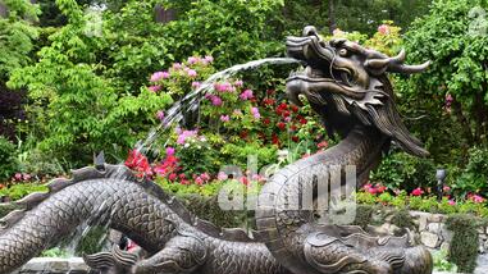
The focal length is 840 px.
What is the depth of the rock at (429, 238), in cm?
954.7
